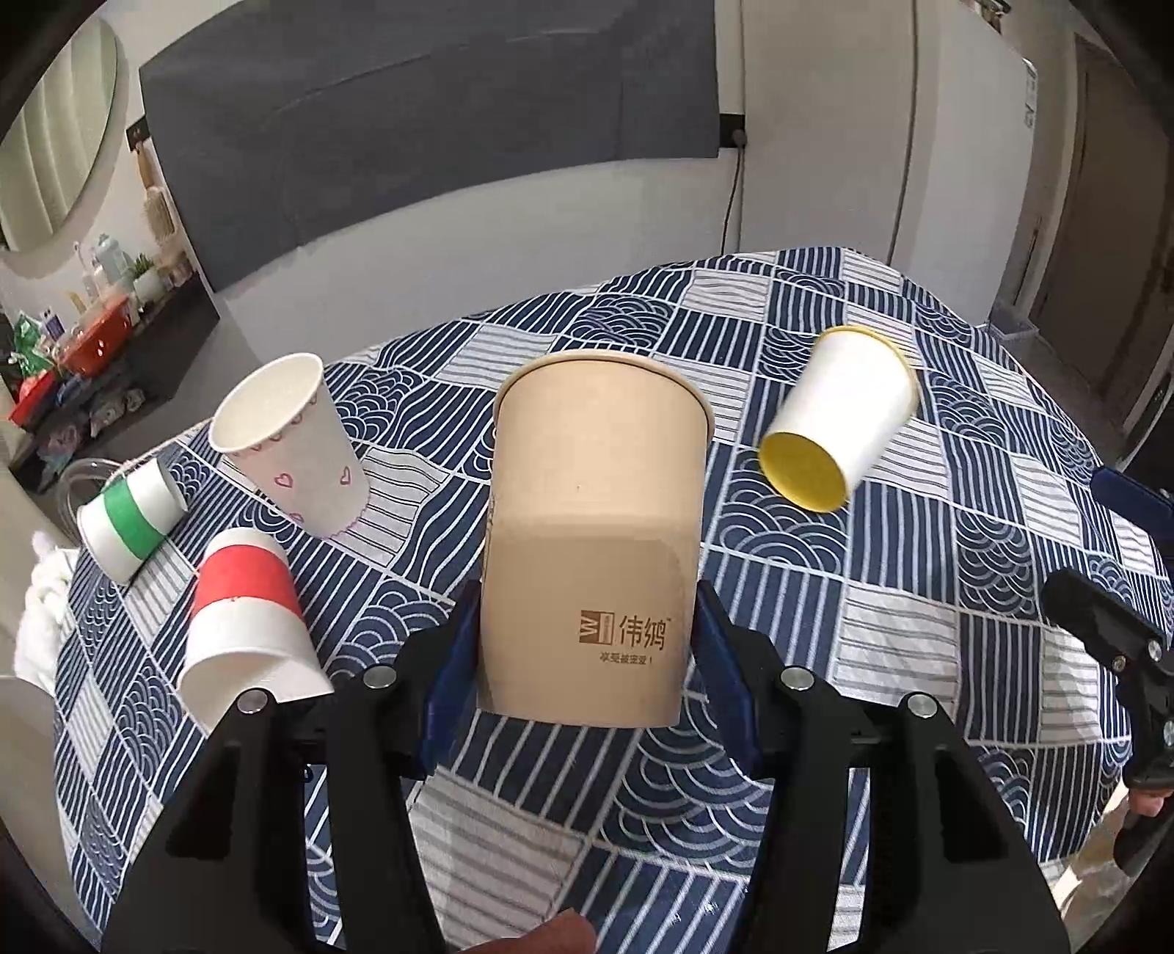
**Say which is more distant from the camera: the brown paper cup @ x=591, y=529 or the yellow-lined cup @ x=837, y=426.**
The yellow-lined cup sits farther back.

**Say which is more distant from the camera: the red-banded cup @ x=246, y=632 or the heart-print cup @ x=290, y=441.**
The heart-print cup sits farther back.

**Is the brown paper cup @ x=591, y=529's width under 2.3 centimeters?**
No.

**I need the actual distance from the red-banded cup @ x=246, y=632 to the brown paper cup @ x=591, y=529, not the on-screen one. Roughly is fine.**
I'd say 0.14 meters.

